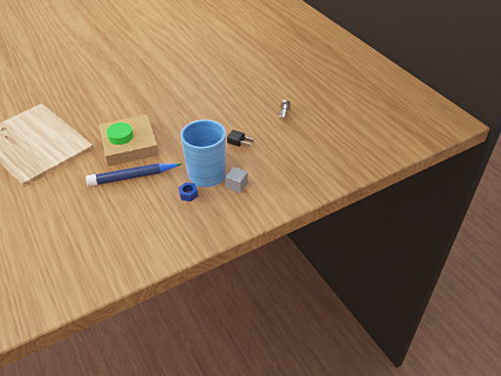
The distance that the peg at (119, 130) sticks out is 0.014 m.
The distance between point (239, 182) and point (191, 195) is 0.073 m.
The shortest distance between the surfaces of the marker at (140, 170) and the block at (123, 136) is 0.027 m.
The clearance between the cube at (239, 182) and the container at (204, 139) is 0.012 m.
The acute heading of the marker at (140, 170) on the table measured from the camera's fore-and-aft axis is 76°.
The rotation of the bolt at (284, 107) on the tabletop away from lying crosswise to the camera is 76°.
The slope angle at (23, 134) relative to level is 0°.
